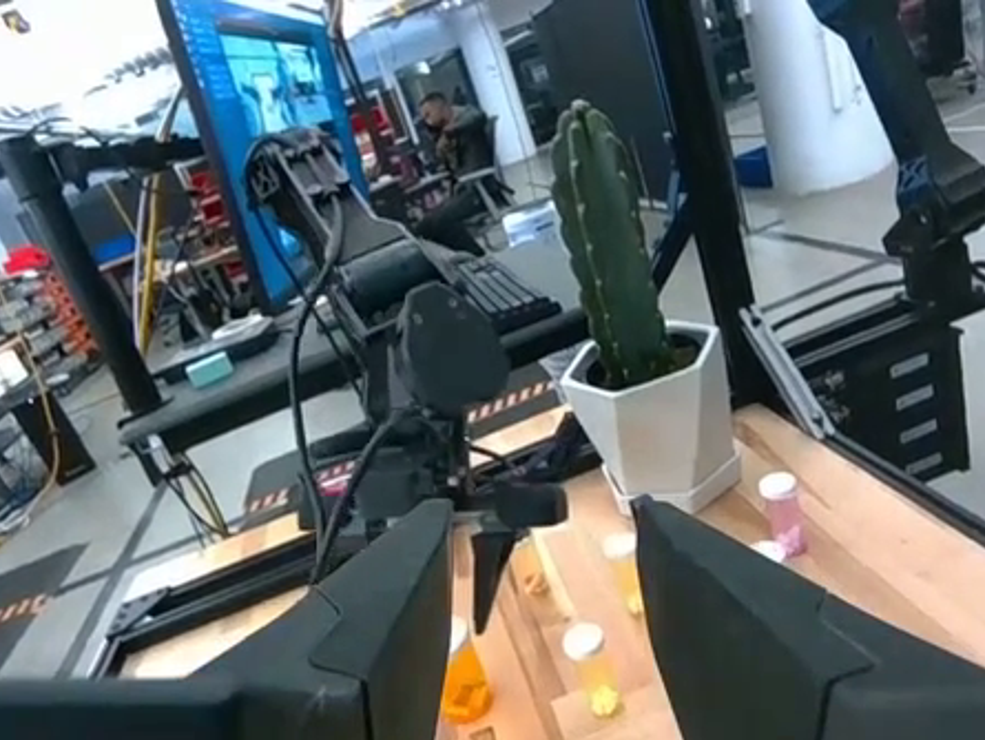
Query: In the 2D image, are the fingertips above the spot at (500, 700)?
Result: Yes.
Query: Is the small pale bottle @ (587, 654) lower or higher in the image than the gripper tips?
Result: In the image, the small pale bottle @ (587, 654) appears lower than the gripper tips.
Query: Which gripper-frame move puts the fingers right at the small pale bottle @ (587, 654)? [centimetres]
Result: That's 5.6 centimetres to the right, 24.7 centimetres down and 27.6 centimetres forward.
